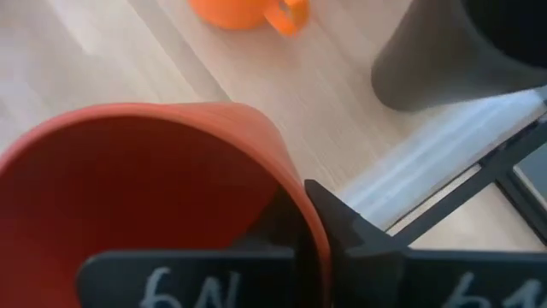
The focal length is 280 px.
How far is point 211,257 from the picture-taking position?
35mm

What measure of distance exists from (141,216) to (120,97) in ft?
1.090

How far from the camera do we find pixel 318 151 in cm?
23.2

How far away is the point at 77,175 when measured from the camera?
104 millimetres

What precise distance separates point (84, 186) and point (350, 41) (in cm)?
21.8

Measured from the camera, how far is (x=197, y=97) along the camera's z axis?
391 mm

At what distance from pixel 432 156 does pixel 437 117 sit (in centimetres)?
3.2

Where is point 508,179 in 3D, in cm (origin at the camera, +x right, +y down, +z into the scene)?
(29.8, 3.1, 34.7)

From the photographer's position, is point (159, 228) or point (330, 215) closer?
point (330, 215)

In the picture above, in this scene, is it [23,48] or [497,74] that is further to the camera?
[23,48]

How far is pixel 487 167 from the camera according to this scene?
193 millimetres

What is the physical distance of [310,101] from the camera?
0.234 metres

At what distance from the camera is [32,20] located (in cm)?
41.5

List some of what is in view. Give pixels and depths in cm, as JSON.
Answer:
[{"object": "black cup", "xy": [440, 53], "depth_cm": 12.5}, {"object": "white strip", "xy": [444, 162], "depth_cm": 22.8}]

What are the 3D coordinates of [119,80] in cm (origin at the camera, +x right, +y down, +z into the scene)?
(-22.5, -10.8, 40.1)

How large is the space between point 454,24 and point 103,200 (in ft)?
0.521

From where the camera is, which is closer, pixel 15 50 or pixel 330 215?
pixel 330 215

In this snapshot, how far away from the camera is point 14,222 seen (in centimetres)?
9.2
